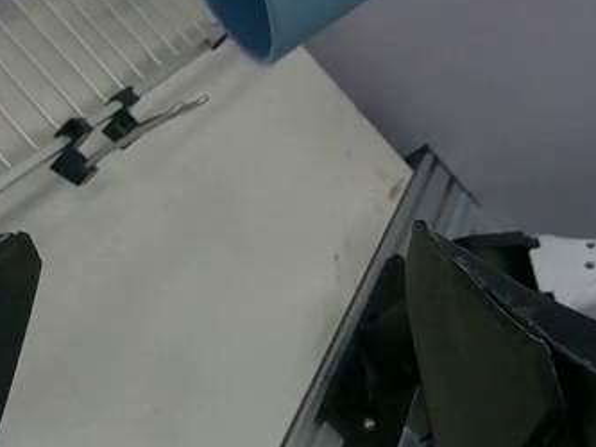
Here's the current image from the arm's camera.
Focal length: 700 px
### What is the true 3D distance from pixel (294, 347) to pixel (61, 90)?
Estimated: 26.1 cm.

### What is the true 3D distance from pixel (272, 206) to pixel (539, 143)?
Estimated: 34.0 cm.

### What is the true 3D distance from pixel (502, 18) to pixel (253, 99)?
Estimated: 27.4 cm.

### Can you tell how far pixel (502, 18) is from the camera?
Close to 71.2 cm.

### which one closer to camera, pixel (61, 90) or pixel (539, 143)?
Closer: pixel (61, 90)

